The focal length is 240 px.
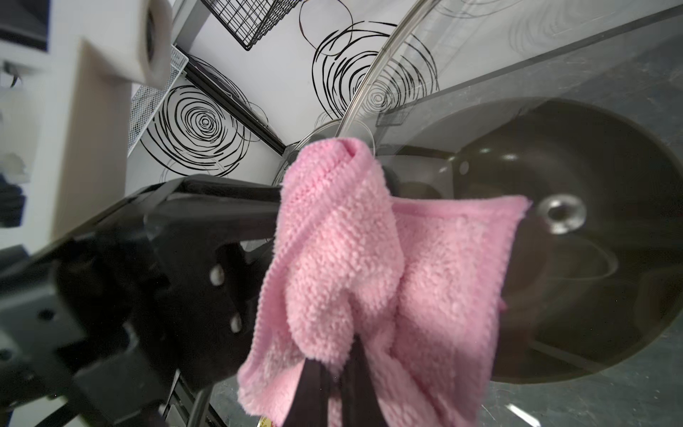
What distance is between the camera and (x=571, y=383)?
23.4 centimetres

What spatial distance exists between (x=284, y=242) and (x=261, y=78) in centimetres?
73.4

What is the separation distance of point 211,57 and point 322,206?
0.80 metres

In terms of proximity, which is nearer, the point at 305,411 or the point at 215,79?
the point at 305,411

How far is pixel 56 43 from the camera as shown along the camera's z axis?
0.218 ft

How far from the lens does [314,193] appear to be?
0.08m

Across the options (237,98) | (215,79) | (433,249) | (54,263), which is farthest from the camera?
(237,98)

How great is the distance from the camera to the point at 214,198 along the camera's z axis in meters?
0.09

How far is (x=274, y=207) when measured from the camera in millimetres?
97

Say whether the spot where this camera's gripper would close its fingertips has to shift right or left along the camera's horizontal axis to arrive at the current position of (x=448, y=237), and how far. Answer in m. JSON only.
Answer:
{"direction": "right", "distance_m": 0.040}

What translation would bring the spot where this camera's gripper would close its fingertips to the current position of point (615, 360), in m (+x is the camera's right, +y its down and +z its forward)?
(0.198, 0.047, 0.074)

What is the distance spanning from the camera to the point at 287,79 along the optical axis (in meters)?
0.66

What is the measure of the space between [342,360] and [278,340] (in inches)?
0.93

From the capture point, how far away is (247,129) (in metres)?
0.83

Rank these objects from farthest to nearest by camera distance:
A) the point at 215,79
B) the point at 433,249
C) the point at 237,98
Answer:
the point at 237,98
the point at 215,79
the point at 433,249

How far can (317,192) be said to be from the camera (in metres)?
0.08

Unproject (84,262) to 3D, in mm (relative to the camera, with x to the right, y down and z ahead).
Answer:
(-69, 13, 66)

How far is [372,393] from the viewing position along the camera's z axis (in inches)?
2.68

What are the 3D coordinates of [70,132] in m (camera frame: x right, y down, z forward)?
(-0.078, -0.022, 0.071)

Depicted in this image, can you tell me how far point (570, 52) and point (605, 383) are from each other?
420mm

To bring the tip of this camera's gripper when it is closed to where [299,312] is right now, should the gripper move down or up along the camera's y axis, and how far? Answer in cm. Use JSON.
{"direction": "up", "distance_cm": 2.1}

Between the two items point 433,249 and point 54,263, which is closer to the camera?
point 54,263

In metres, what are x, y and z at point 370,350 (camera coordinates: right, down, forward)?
(0.012, 0.043, 0.081)

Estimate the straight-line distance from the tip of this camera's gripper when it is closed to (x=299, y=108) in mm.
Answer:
737

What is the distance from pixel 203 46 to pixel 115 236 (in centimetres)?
77.5

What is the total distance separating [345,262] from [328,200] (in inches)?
0.76
